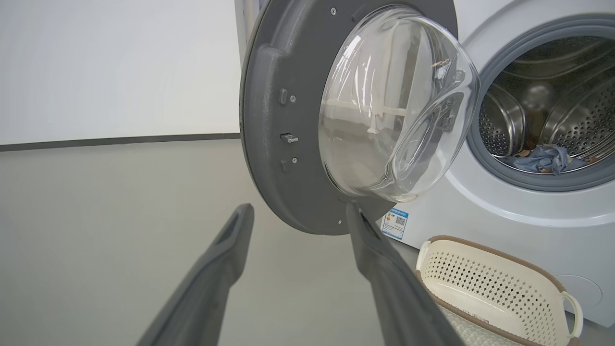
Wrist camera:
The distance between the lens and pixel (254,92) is twenty-four centimetres.
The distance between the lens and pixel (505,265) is fifty-two centimetres.
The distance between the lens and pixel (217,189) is one hundred four centimetres.
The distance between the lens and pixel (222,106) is one hundred fifty-two centimetres.
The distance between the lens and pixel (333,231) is thirty-seven centimetres.
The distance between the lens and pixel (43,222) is eighty-four centimetres.
